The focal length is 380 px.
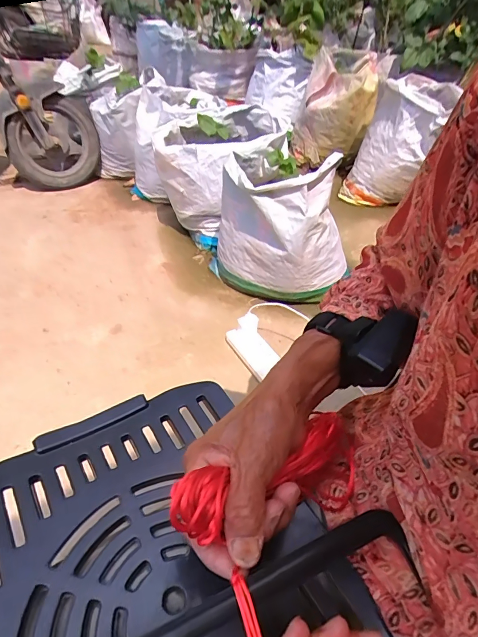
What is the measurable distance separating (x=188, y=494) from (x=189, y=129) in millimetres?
1381

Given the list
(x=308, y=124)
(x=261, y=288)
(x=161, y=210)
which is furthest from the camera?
(x=308, y=124)

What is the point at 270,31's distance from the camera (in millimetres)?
2089

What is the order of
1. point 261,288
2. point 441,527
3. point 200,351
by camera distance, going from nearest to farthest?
point 441,527, point 200,351, point 261,288

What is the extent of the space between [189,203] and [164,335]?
1.718 feet

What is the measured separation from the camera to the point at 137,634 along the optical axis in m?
0.242

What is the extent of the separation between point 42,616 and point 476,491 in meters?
0.272

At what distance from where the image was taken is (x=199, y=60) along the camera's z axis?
7.452 feet

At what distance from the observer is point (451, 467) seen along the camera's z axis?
0.699ft

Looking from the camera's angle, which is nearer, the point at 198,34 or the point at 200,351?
the point at 200,351

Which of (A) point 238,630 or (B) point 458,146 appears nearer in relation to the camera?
(A) point 238,630

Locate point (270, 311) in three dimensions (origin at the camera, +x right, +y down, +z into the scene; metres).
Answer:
(0.094, -0.021, 1.148)

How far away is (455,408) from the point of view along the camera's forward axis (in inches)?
8.05

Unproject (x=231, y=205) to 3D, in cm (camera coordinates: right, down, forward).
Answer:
(-2.2, -32.2, 108.4)

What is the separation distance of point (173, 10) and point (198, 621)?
288.0cm

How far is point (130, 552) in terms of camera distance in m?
0.274

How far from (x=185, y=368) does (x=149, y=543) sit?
2.396ft

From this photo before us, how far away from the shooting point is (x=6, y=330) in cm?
109.3

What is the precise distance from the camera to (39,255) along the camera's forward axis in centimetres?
140.3

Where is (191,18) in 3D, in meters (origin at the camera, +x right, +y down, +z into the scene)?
(-0.290, -1.843, 2.341)

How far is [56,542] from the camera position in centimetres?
27.0

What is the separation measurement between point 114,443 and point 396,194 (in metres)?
1.729
